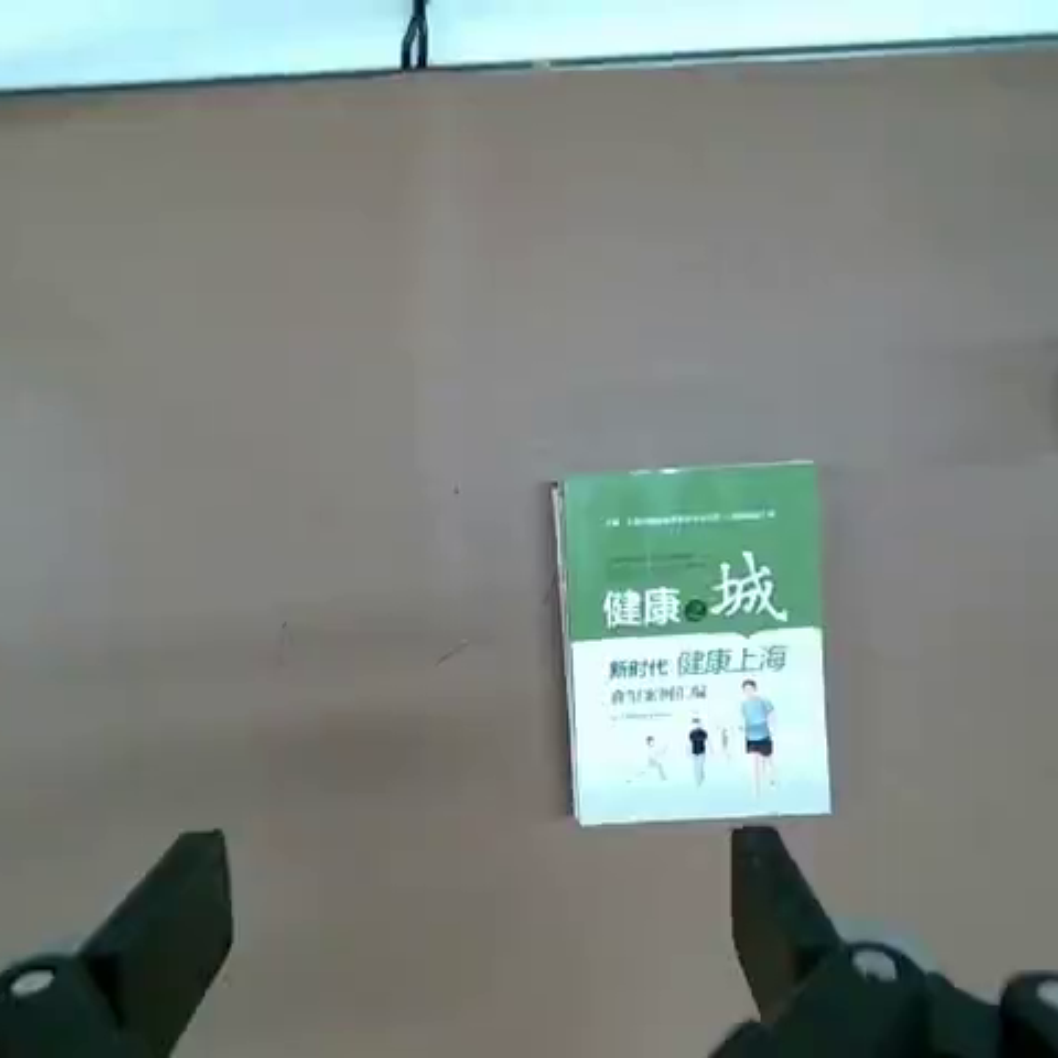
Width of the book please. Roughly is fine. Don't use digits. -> Eighteen centimetres.
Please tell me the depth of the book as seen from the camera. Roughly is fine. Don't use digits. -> Fifty-eight centimetres.
